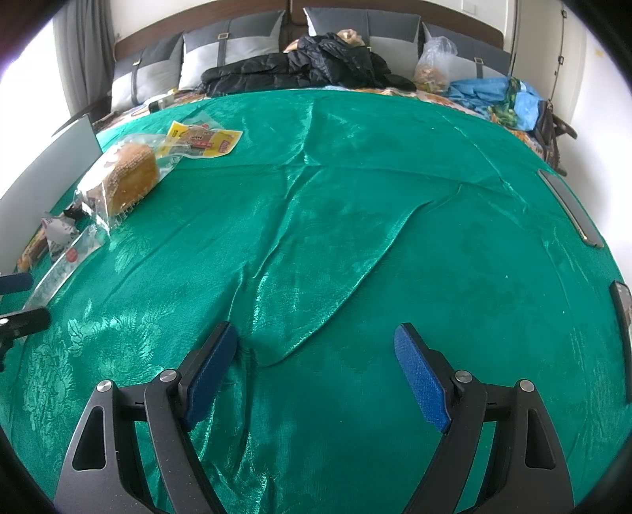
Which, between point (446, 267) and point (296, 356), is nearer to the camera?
point (296, 356)

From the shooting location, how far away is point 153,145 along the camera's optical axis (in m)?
0.177

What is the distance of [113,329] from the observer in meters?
0.113

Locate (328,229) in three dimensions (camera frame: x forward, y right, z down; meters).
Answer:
(0.162, 0.010, -0.021)

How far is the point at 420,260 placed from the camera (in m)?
0.145

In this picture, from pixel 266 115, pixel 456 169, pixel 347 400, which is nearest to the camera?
pixel 347 400

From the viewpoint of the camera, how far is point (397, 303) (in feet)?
0.420

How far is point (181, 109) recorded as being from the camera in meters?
0.402

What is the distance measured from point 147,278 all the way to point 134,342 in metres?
0.046

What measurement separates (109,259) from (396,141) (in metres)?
0.317

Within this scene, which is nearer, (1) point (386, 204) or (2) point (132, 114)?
(1) point (386, 204)

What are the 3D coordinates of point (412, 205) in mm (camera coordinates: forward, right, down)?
(178, 79, -45)

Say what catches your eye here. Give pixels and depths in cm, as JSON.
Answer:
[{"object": "loaf", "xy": [126, 178], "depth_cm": 16.2}, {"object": "yellow packet", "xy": [205, 140], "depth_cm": 24.4}, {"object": "black jacket", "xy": [300, 67], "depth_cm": 70.5}]

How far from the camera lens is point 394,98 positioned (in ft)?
1.284

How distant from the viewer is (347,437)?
0.087m

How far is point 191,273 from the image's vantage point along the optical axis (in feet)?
0.461

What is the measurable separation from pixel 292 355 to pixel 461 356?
0.090 m

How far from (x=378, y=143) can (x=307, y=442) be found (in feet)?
0.904
